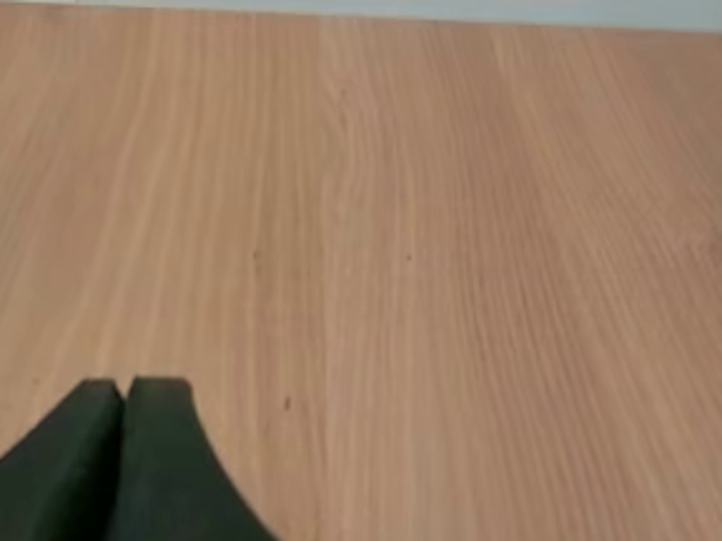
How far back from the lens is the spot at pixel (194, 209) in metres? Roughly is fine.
0.35 m
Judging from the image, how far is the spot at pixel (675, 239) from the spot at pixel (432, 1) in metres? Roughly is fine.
0.18 m
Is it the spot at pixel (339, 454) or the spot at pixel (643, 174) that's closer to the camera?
the spot at pixel (339, 454)
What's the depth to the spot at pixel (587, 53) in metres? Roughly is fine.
0.46 m
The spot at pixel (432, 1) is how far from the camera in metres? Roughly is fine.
0.47 m
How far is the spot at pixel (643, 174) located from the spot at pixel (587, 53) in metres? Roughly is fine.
0.09 m
